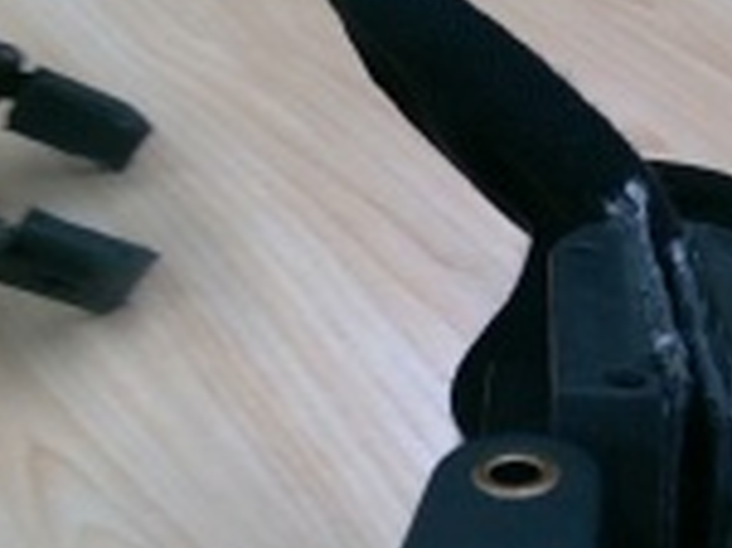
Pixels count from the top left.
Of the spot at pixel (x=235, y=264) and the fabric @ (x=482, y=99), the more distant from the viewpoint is the spot at pixel (x=235, y=264).
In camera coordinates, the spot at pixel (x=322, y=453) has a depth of twelve inches.
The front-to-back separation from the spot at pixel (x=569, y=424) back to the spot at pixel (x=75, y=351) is ten inches.
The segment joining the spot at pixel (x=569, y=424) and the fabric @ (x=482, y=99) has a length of two inches.
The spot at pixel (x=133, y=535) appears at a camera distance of eleven inches.
